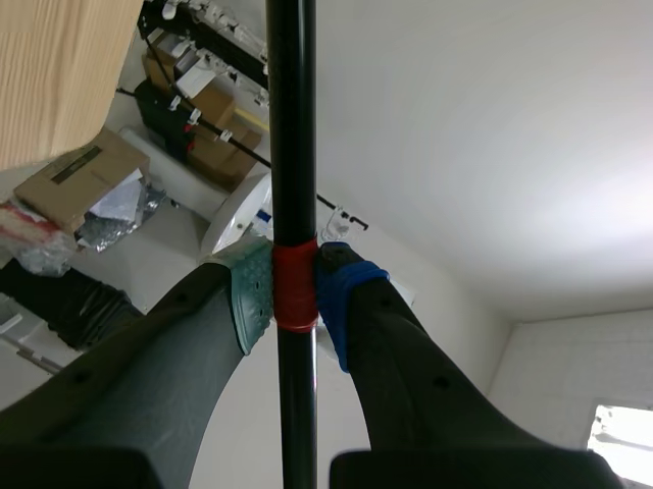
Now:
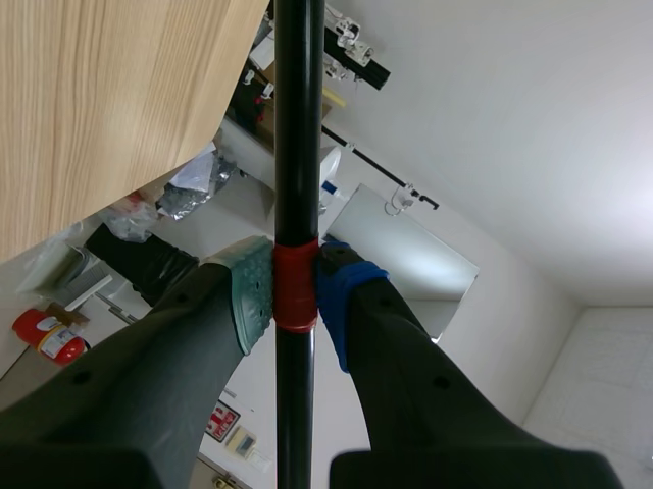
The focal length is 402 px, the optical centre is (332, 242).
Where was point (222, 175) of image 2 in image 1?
[151, 204]
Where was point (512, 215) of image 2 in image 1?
[442, 237]
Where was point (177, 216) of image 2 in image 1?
[99, 247]
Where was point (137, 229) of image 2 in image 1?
[53, 262]
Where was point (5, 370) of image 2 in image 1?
out of view
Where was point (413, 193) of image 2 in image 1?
[343, 214]
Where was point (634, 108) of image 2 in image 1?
[534, 131]
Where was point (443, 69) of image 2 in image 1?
[366, 97]
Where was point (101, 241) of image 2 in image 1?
[10, 277]
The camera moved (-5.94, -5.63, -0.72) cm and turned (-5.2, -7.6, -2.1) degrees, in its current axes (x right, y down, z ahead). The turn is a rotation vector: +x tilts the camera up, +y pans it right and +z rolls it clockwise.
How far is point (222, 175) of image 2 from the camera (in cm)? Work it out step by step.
In image 1: (151, 204)
Lens distortion: small
Without the rotation = (151, 204) rotated by (5.2, 7.6, 2.1) degrees = (212, 164)
Parallax in y = 164 - 175 = -11 px
Pixels from centre = 164 - 242 = -78 px
Depth = (focal length * move down - pixels from centre * move ahead) / parallax = (402 * (-5.63) - (-78) * (-0.72)) / (-11) = (-2263.26 - 56.16) / (-11) = -2319.42 / (-11) = 210.9 cm
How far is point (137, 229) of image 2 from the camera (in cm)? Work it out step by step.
In image 1: (53, 262)
Lens distortion: small
Without the rotation = (53, 262) rotated by (5.2, 7.6, 2.1) degrees = (126, 217)
Parallax in y = 217 - 229 = -12 px
Pixels from centre = 217 - 242 = -25 px
Depth = (focal length * move down - pixels from centre * move ahead) / parallax = (402 * (-5.63) - (-25) * (-0.72)) / (-12) = (-2263.26 - 18) / (-12) = -2281.26 / (-12) = 190.1 cm
